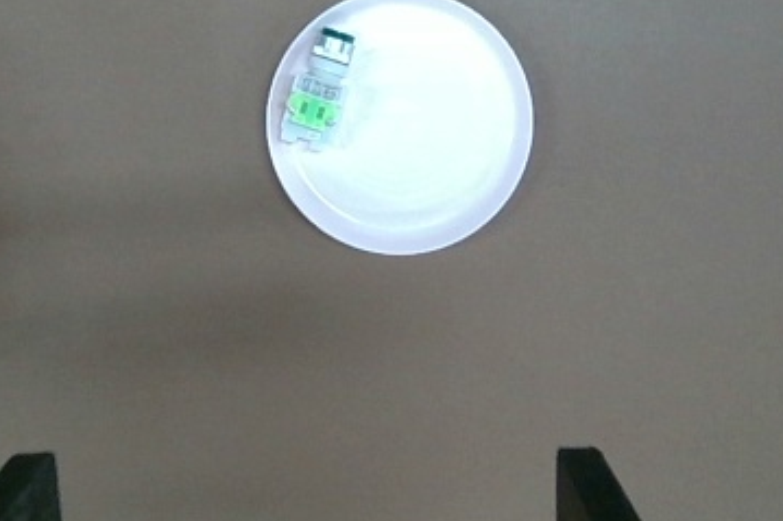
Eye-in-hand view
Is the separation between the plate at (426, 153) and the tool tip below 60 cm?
yes

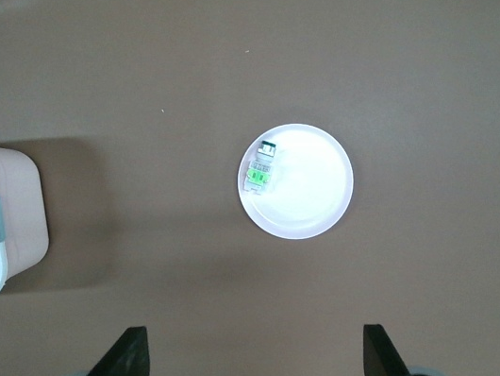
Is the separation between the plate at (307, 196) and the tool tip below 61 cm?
yes

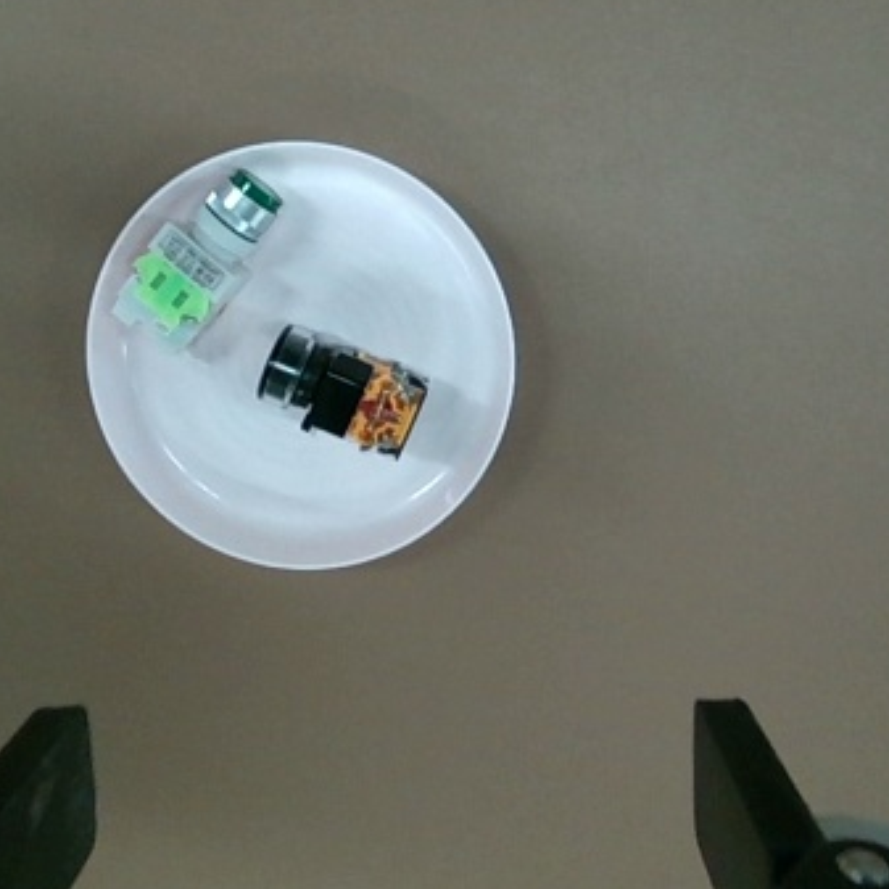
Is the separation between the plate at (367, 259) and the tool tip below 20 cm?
no

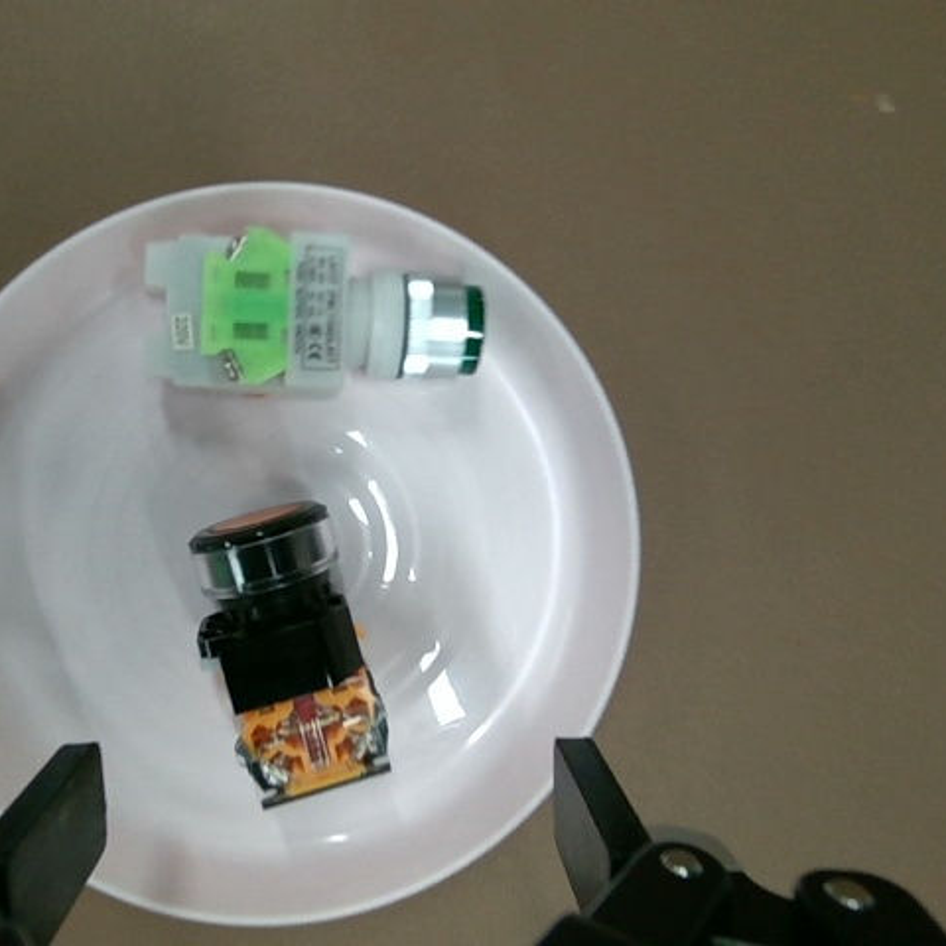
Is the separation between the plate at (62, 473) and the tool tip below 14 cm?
yes

